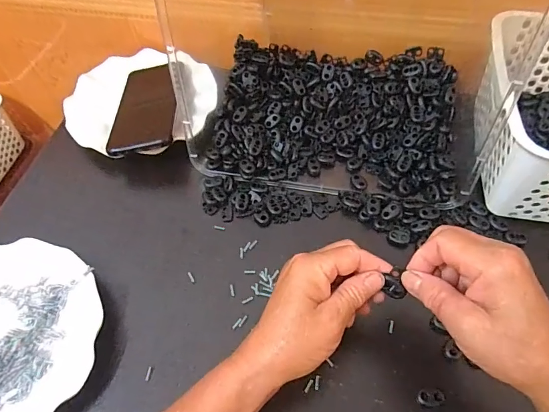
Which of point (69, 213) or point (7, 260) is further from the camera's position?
point (69, 213)

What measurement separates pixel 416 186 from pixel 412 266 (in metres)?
0.156

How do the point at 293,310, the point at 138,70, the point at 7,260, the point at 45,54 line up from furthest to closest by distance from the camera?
the point at 45,54
the point at 138,70
the point at 7,260
the point at 293,310

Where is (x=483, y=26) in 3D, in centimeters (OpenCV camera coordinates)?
(21.6, -18.6, 40.3)

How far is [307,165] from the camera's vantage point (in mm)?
438

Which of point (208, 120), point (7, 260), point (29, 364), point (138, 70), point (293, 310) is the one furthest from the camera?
point (138, 70)

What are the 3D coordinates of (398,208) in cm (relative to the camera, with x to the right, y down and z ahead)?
(12.6, 0.2, 39.6)

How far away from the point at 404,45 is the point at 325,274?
1.027 ft

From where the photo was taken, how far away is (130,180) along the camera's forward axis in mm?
468

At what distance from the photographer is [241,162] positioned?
1.426ft

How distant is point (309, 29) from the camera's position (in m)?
0.459

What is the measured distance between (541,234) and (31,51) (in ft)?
2.565

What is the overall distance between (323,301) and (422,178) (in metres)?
0.211

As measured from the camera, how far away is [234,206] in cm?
42.1

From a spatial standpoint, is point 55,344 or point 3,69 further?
point 3,69

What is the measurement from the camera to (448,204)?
40.1 cm

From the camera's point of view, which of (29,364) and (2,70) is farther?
(2,70)

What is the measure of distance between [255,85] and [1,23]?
1.471ft

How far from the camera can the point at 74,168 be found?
45.7 centimetres

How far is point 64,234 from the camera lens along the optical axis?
400mm

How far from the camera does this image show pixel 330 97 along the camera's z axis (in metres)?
0.461

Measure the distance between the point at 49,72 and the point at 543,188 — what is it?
71.9 cm

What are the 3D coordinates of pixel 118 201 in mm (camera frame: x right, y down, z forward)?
(-177, -5, 449)
